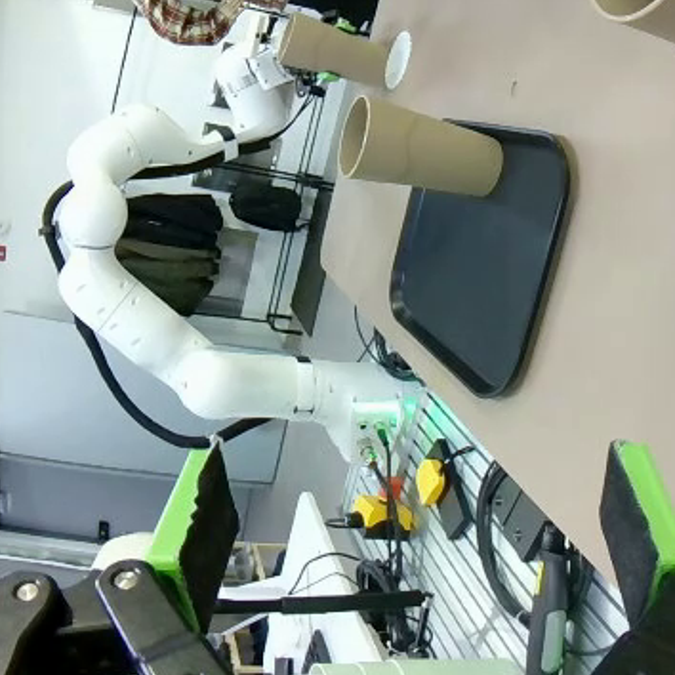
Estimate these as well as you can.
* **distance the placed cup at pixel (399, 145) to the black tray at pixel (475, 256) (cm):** 15.8
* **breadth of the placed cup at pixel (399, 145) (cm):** 7.2
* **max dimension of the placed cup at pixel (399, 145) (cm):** 17.4
